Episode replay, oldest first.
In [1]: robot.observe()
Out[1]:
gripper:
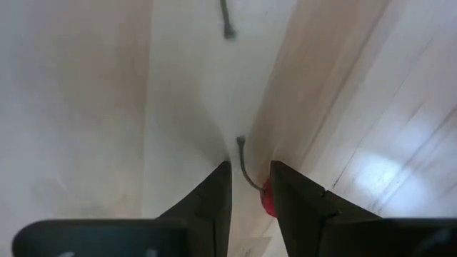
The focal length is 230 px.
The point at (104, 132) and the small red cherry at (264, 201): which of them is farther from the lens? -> small red cherry at (264, 201)
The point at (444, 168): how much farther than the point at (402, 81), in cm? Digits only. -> 5.1
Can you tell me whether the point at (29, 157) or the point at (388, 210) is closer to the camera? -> point at (29, 157)
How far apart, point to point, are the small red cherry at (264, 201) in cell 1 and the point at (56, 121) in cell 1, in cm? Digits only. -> 10.1
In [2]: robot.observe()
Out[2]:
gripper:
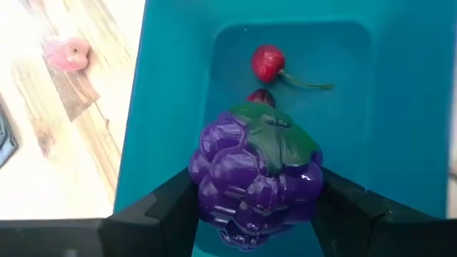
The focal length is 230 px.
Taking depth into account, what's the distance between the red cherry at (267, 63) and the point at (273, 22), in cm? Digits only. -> 3.9
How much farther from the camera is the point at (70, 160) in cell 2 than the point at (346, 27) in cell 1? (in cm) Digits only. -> 12.0
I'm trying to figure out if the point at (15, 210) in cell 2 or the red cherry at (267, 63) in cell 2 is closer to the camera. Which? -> red cherry at (267, 63) in cell 2
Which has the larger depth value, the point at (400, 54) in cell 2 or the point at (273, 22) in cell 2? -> point at (273, 22) in cell 2
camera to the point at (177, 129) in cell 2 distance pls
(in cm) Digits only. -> 14.0
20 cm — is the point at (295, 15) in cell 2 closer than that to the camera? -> Yes
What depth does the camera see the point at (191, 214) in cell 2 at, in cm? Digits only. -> 8.2
